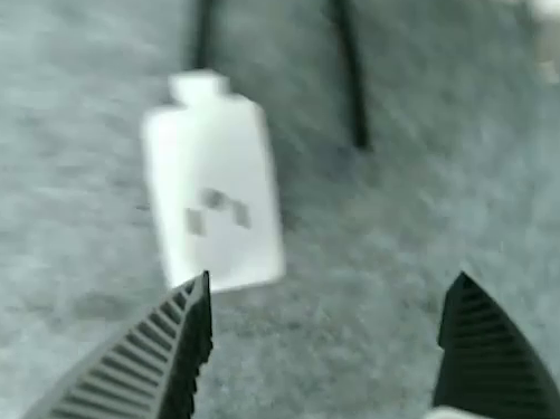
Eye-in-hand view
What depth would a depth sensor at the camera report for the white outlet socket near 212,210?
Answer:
13.1 cm.
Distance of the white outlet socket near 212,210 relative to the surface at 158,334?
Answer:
4.3 cm.
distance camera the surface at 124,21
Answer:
12.0 cm.
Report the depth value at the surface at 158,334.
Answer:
9.5 cm.
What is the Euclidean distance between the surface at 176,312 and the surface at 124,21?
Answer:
7.0 cm.
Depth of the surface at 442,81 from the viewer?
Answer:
12.9 cm.
